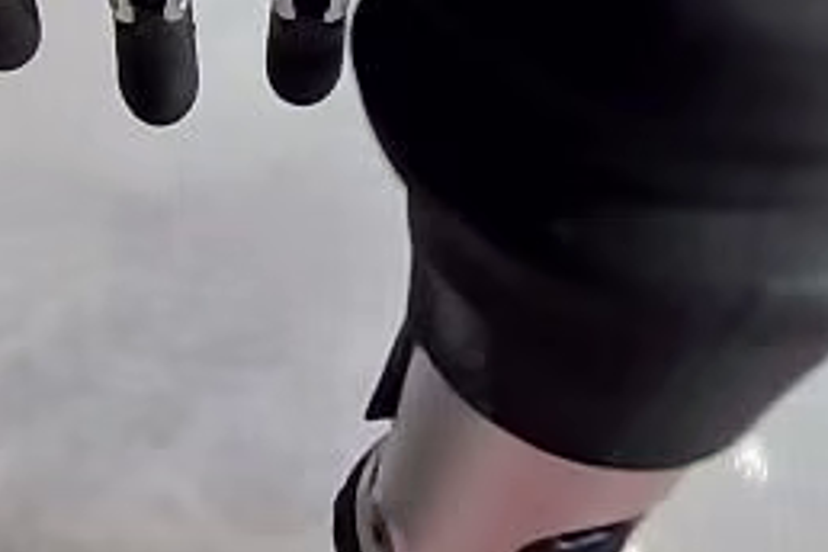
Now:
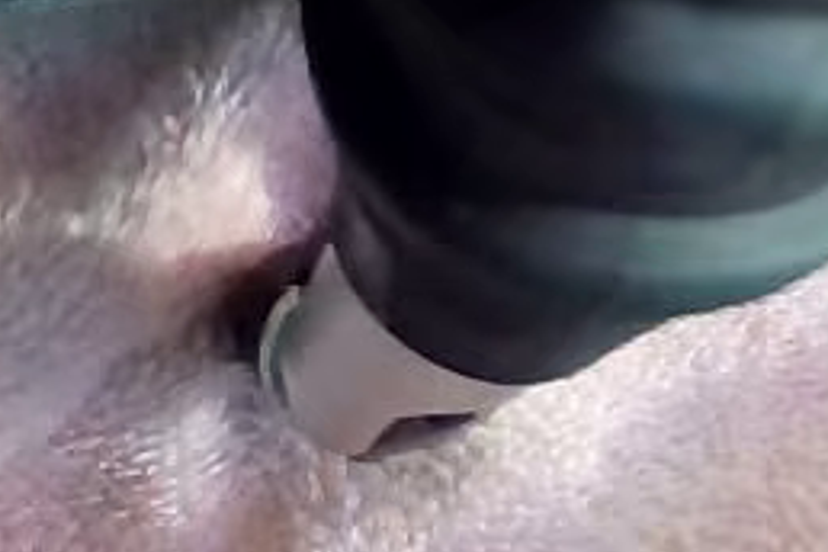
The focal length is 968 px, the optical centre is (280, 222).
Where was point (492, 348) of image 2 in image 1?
on the gripper
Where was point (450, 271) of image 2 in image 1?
on the gripper
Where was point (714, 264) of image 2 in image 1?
on the gripper
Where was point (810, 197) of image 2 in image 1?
on the gripper
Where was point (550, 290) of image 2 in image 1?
on the gripper
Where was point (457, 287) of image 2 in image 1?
on the gripper
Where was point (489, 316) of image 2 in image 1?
on the gripper
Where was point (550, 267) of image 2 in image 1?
on the gripper
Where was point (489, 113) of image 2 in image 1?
on the gripper
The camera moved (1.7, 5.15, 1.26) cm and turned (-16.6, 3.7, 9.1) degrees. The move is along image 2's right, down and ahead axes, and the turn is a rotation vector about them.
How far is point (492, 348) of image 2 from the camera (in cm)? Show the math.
Same point in image 1: it moves with the camera, so can't triangulate
Estimated depth ≈ 8.6 cm
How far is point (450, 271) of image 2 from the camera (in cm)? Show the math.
Same point in image 1: it moves with the camera, so can't triangulate
Estimated depth ≈ 7.9 cm
